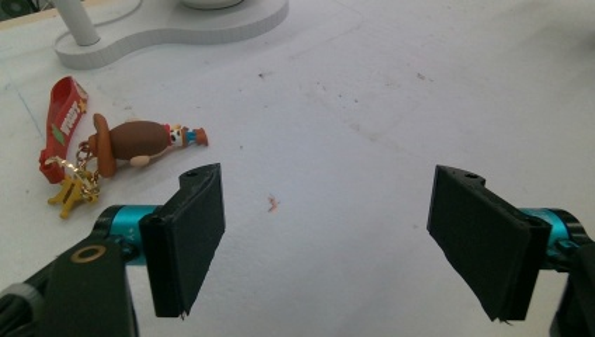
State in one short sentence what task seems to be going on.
The open gripper seems to be getting ready to pick up a keychain from the table.
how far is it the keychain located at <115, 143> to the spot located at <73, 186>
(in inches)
around 1.4 inches
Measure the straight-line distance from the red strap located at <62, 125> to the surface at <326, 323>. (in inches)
around 8.4 inches
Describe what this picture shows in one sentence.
A pair of black gripper jaws with teal parts is open over a scuffed white tabletop, with a brown figure keychain on a red strap at the left and a white curved base behind it.
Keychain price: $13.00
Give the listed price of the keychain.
$13.00
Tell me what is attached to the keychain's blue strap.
The strap is red, not blue, and a brown toy figure and a yellow charm are attached to it.
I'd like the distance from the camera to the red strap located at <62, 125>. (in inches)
around 8.2 inches
